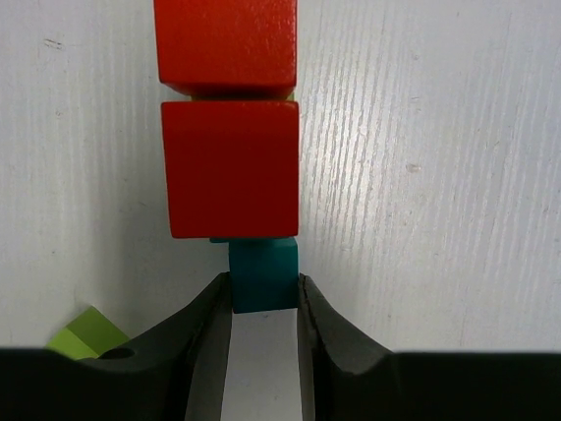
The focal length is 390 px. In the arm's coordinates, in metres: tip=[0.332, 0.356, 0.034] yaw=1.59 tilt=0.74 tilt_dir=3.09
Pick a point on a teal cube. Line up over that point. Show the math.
Teal cube: at (265, 265)
Where the gripper would land: (265, 284)
Gap right in the image ~ 0.000 m
Gap up in the image ~ 0.010 m
Image right, in the arm's axes = (cos(yaw), sin(yaw)) = (cos(1.59), sin(1.59)) = (-0.019, 1.000)
Image up, in the arm's axes = (-sin(yaw), cos(yaw)) = (-1.000, -0.019)
Move = gap right * image right + gap up * image up = 0.000 * (-0.019, 1.000) + 0.010 * (-1.000, -0.019) = (-0.010, 0.000) m
Target = tip + move = (0.332, 0.356) + (-0.010, 0.000) = (0.322, 0.356) m
Length of the move = sqrt((-0.010)**2 + 0.000**2) = 0.010 m
Already lined up (within 0.02 m)? 0.010 < 0.02, so yes
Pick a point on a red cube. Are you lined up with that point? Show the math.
Red cube: at (230, 151)
Where the gripper would land: (265, 284)
Gap right in the image ~ -0.007 m
Gap up in the image ~ 0.045 m
Image right, in the arm's axes = (cos(yaw), sin(yaw)) = (cos(1.59), sin(1.59)) = (-0.019, 1.000)
Image up, in the arm's axes = (-sin(yaw), cos(yaw)) = (-1.000, -0.019)
Move = gap right * image right + gap up * image up = -0.007 * (-0.019, 1.000) + 0.045 * (-1.000, -0.019) = (-0.045, -0.008) m
Target = tip + move = (0.332, 0.356) + (-0.045, -0.008) = (0.287, 0.348) m
Length of the move = sqrt((-0.045)**2 + (-0.008)**2) = 0.046 m
Lined up (within 0.02 m)? 0.046 >= 0.02, so no
